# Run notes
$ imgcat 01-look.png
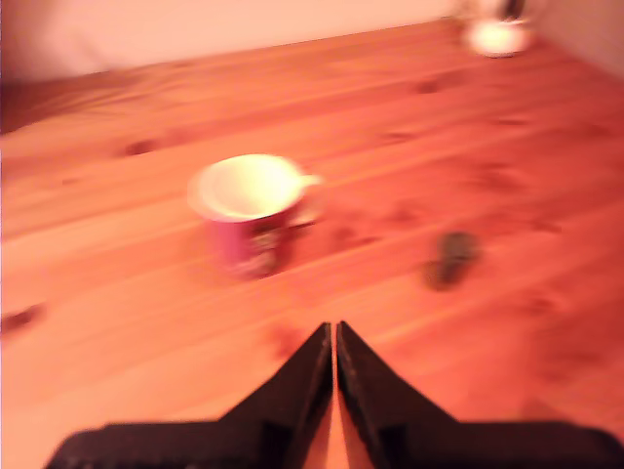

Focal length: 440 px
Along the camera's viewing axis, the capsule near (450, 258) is 0.372 metres out.
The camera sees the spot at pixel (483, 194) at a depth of 0.488 metres.
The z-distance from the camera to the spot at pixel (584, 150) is 0.550 metres.
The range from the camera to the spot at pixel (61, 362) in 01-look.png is 0.338 metres.
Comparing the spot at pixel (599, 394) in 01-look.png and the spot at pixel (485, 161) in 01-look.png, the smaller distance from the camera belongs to the spot at pixel (599, 394) in 01-look.png.
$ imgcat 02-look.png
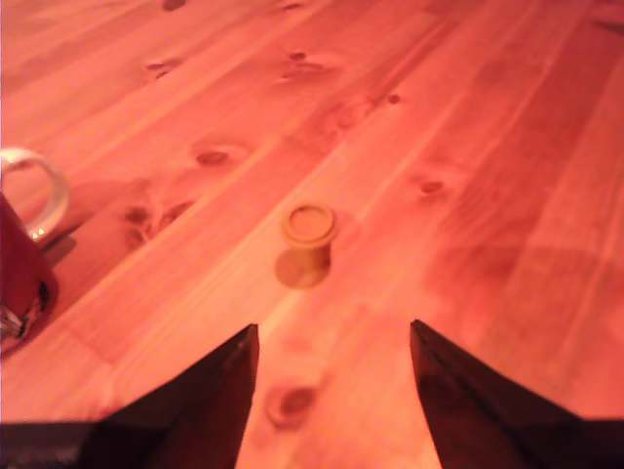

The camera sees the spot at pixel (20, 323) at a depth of 0.215 metres.
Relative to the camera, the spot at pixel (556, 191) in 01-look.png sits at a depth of 0.495 metres.
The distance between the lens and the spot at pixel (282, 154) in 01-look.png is 0.529 metres.
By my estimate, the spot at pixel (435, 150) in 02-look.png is 0.306 metres from the camera.
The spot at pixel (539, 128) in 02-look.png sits 0.315 metres from the camera.
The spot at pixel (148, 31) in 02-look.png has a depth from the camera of 0.448 metres.
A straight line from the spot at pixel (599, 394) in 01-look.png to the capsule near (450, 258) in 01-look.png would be 0.147 metres long.
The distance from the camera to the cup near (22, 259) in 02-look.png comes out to 0.210 metres.
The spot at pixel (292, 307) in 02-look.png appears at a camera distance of 0.230 metres.
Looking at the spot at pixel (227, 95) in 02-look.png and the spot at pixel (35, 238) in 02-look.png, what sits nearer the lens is the spot at pixel (35, 238) in 02-look.png.
